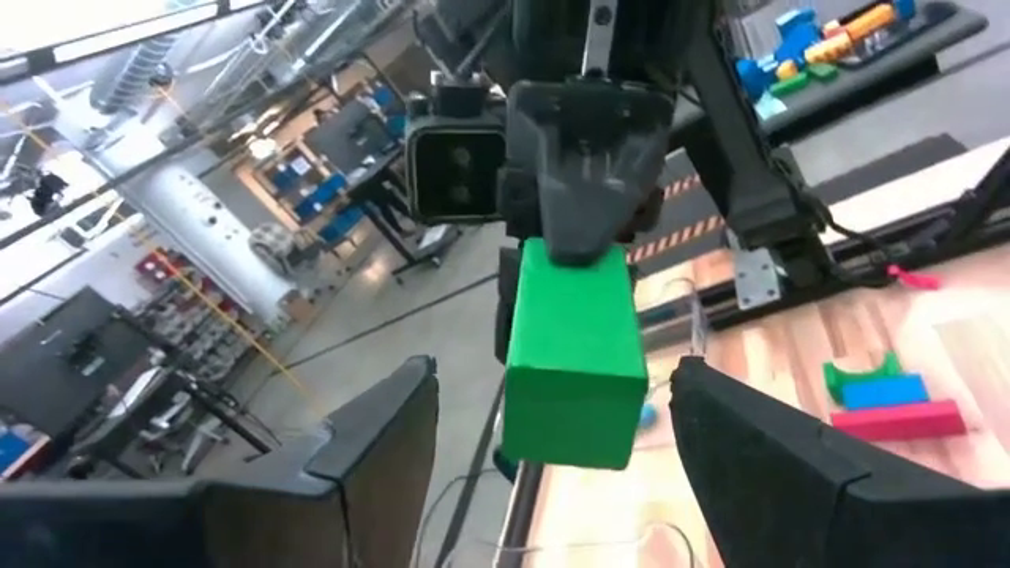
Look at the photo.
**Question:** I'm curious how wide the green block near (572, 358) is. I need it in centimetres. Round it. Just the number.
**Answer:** 3

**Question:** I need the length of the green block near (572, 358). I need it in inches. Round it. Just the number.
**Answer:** 2

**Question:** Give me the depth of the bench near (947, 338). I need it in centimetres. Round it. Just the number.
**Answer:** 47

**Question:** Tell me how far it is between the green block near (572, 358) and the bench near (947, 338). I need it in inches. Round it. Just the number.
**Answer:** 21

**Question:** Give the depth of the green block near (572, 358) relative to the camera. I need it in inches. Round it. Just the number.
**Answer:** 4

